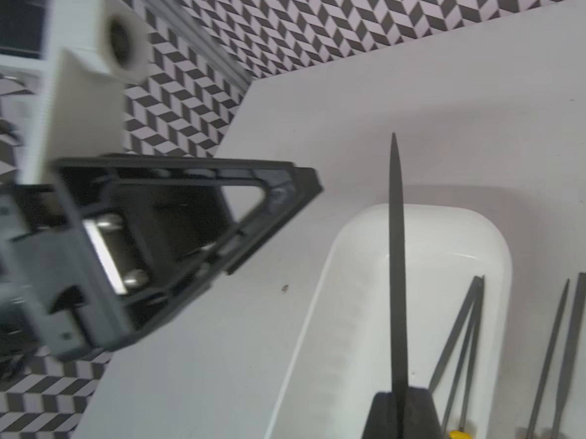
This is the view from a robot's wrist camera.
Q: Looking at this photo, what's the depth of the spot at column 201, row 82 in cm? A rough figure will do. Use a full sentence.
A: The distance from the camera to the spot at column 201, row 82 comes out to 71 cm.
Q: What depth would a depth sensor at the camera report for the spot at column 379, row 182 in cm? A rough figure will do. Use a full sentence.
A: In this image, the depth of the spot at column 379, row 182 is roughly 38 cm.
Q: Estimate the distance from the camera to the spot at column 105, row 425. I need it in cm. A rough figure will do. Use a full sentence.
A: The spot at column 105, row 425 has a depth from the camera of 54 cm.
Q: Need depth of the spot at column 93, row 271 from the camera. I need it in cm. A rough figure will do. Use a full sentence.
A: The range from the camera to the spot at column 93, row 271 is 14 cm.
